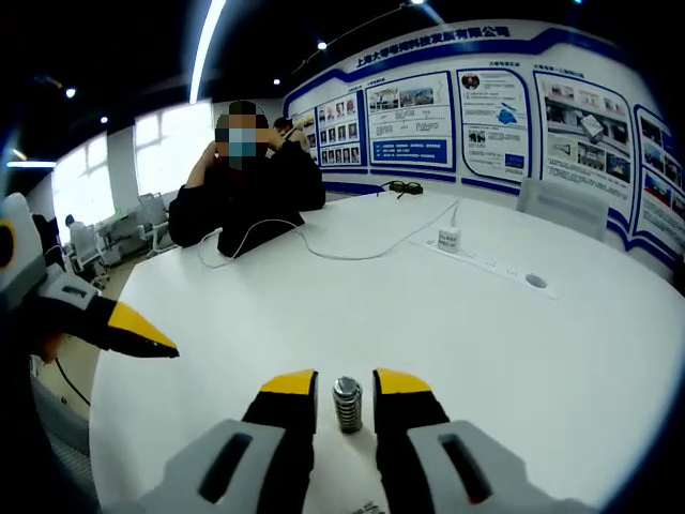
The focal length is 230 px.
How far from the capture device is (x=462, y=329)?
0.666ft

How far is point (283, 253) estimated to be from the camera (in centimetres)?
40.8

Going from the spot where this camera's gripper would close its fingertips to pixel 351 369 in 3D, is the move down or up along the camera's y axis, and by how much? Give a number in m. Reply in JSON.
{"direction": "down", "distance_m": 0.026}

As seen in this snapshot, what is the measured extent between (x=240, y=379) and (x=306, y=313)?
10.8cm

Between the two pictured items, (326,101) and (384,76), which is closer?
(384,76)

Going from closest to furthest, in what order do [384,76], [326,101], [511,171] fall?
[511,171] → [384,76] → [326,101]

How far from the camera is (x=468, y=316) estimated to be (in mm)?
219

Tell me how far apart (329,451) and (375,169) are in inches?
114.33

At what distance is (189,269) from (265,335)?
288 mm

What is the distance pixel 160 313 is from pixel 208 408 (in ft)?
0.665

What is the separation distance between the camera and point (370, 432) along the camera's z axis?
122mm

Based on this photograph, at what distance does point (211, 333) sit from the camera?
21.5 cm

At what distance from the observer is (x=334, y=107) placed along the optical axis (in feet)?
8.984

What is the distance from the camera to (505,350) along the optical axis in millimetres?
166

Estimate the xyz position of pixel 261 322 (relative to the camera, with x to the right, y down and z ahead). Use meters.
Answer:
(-0.095, 0.065, 0.234)

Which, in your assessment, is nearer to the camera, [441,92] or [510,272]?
[510,272]

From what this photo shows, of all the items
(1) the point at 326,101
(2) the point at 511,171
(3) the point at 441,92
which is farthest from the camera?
(1) the point at 326,101

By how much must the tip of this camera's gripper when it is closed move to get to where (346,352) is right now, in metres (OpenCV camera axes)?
(-0.004, 0.018, 0.068)

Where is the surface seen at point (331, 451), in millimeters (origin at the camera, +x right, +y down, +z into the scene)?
(-10, 122, 110)

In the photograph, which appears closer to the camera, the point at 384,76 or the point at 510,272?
the point at 510,272

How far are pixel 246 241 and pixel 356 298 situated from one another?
0.283 m

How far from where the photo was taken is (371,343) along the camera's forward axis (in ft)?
0.662

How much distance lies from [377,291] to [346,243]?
173mm

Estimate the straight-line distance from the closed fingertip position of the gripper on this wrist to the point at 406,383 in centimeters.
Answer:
4.8

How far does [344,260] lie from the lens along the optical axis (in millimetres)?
364

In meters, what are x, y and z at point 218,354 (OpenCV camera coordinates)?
(-0.128, 0.091, 0.188)

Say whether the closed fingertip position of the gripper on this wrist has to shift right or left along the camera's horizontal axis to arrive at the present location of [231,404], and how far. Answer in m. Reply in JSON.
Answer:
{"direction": "left", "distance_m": 0.097}
